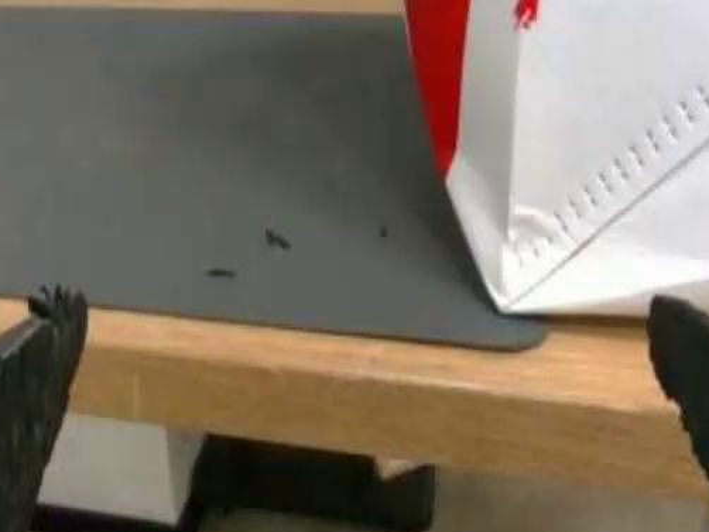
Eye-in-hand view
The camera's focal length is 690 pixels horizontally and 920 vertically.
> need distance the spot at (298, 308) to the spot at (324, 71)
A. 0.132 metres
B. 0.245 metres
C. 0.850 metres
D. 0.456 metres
B
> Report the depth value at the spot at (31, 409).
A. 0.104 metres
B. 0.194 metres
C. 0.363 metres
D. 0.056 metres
A
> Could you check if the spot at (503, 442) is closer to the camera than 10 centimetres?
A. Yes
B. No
B
